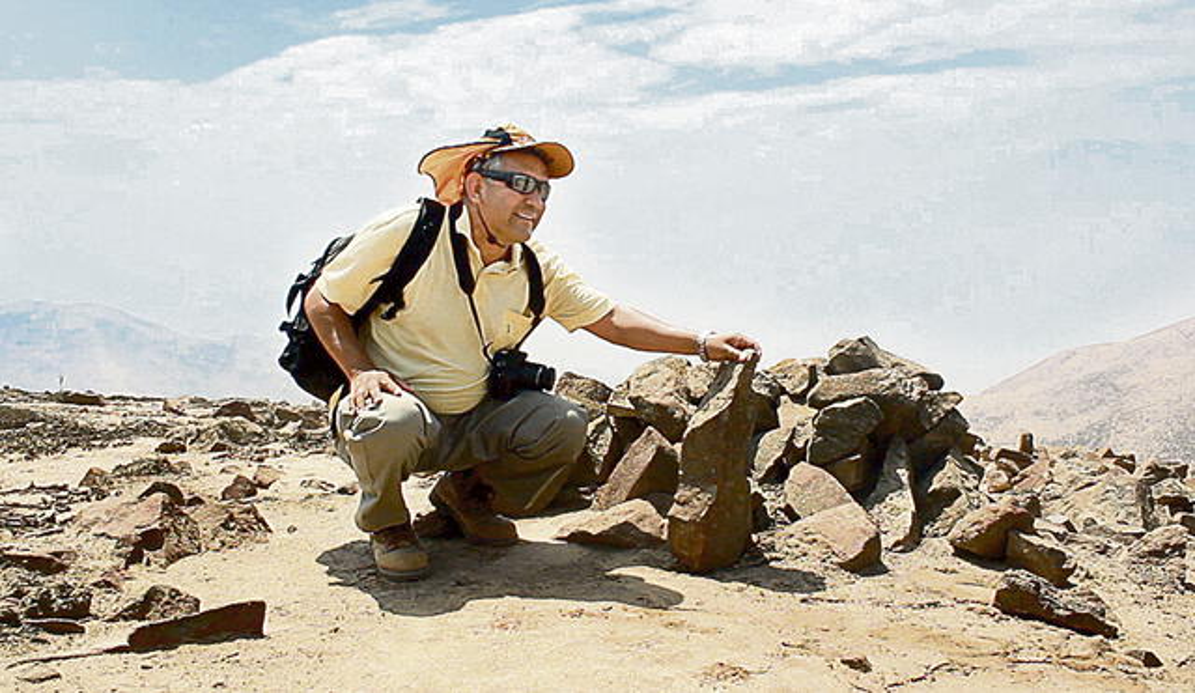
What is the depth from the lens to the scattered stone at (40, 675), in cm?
300.2
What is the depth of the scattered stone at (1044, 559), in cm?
444.9
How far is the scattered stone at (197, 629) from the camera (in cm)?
334.6
